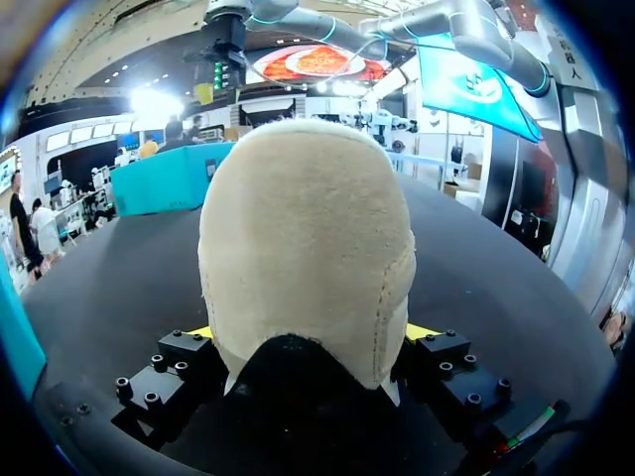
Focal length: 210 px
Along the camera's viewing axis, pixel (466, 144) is two thousand four hundred eighty-nine millimetres out.
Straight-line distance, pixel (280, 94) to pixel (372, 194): seven thousand two hundred six millimetres.
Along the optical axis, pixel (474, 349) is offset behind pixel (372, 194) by fifty-three millimetres.
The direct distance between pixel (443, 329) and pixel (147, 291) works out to two hundred seventy-three millimetres.
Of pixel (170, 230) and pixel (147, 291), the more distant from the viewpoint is pixel (170, 230).
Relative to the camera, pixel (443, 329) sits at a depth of one hundred twenty-seven millimetres.
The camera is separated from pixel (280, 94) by five thousand three hundred eighty-nine millimetres.
